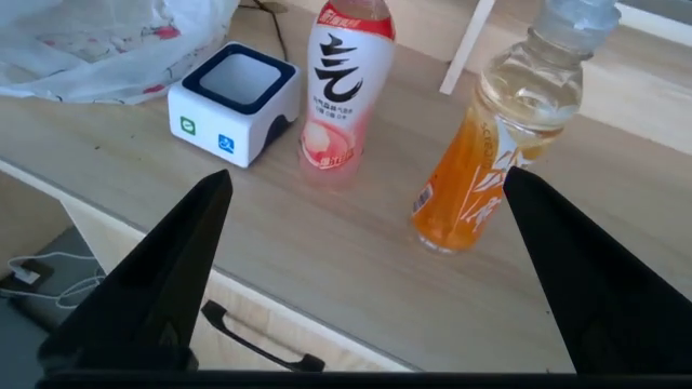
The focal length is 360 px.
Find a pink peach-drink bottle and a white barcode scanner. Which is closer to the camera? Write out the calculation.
Pink peach-drink bottle: at (341, 88), depth ≈ 26.9 cm
White barcode scanner: at (234, 103), depth ≈ 34.4 cm
Comparison: 26.9 < 34.4
Closer to the camera: pink peach-drink bottle
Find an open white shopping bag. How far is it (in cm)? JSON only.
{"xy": [108, 39], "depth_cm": 48.4}
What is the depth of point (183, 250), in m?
0.083
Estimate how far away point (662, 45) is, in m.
0.462
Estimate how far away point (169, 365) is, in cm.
6.0
